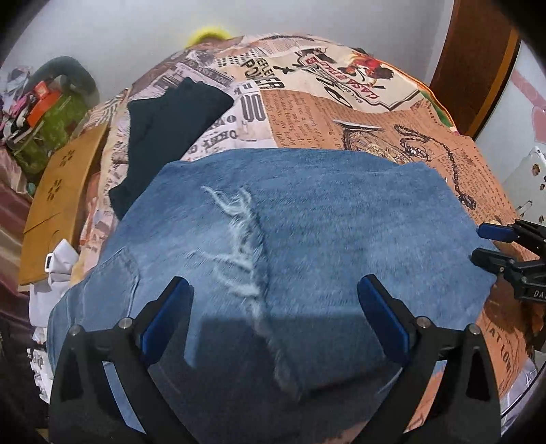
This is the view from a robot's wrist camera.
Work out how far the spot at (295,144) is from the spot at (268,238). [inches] 5.7 in
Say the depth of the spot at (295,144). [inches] 9.2 in
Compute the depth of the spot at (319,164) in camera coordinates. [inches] 7.5 in
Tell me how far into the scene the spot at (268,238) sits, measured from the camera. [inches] 5.2 in
